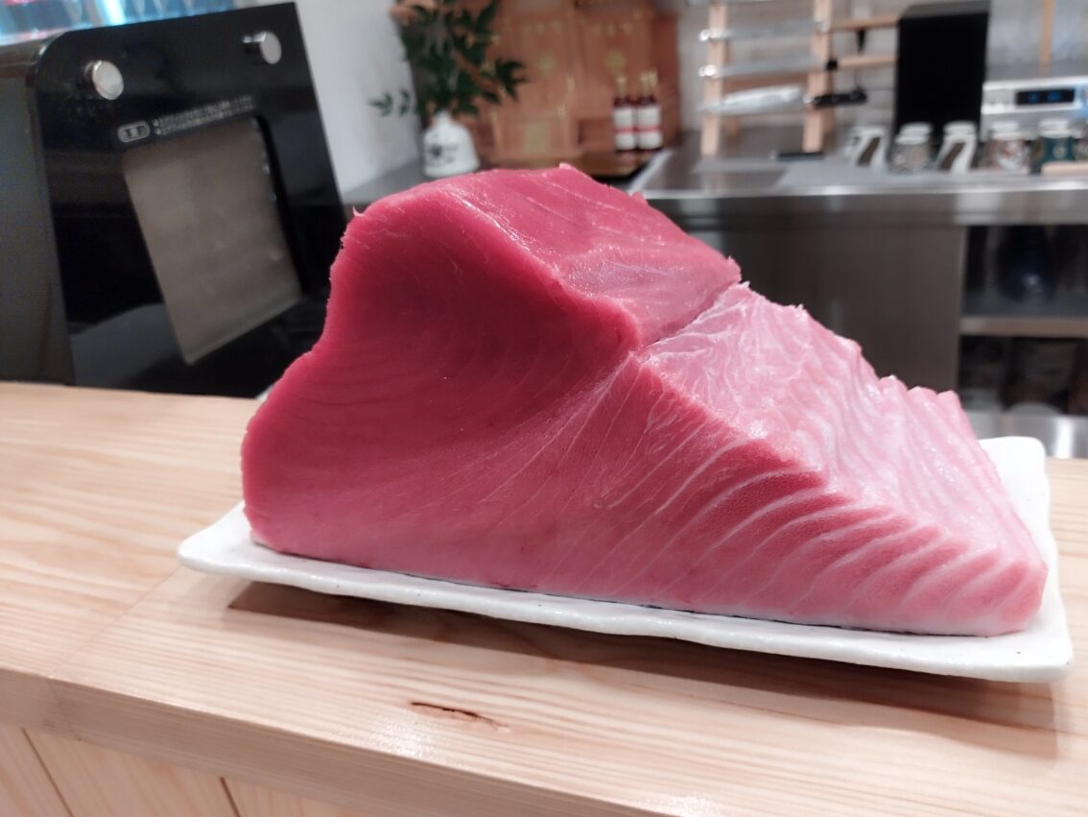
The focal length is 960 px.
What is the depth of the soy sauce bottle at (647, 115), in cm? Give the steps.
Edge pixels: (644, 71), (650, 151)
True span ≈ 18.1 cm
Apparent span = √((650 - 644)² + (151 - 71)²) = 80 px
Distance = focal length × true span / apparent span = 960 × 18.1 / 80 = 217.2 cm
